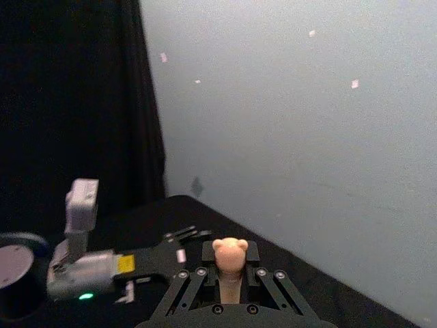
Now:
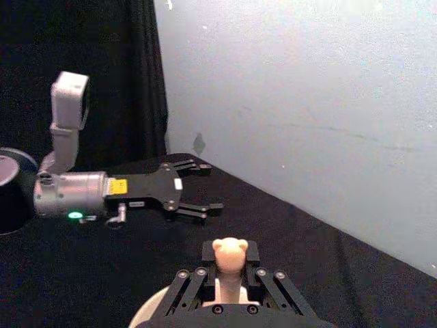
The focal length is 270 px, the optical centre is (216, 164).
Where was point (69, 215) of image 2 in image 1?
[81, 297]
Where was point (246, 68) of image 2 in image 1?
[239, 122]
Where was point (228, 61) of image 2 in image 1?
[222, 113]
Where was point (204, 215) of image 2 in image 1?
hidden
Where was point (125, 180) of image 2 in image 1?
[132, 257]
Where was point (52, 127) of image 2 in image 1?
[68, 230]
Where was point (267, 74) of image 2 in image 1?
[259, 129]
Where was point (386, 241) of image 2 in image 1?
[380, 293]
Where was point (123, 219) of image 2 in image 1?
[131, 299]
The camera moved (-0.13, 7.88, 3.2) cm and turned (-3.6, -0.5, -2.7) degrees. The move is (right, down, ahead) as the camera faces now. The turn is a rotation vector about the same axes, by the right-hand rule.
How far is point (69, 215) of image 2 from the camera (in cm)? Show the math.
Match in image 1: (81, 297)
Lens distortion: small
Corrected for the turn = (81, 297) rotated by (3.6, 0.5, 2.7) degrees = (82, 270)
Shift in y = 270 - 215 = 55 px
Pixels from centre = 270 - 164 = 106 px
Depth = (focal length × move down - pixels from centre × move ahead) / shift = (270 × 7.88 - 106 × 3.2) / 55 = (2127.6 - 339.2) / 55 = 1788.4 / 55 = 32.5 cm
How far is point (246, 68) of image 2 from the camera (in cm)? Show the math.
Match in image 1: (239, 122)
Lens distortion: small
Corrected for the turn = (239, 122) rotated by (3.6, 0.5, 2.7) degrees = (244, 106)
Shift in y = 106 - 68 = 38 px
Pixels from centre = 106 - 164 = -58 px
Depth = (focal length × move down - pixels from centre × move ahead) / shift = (270 × 7.88 - (-58) × 3.2) / 38 = (2127.6 - (-185.6)) / 38 = 2313.2 / 38 = 60.9 cm
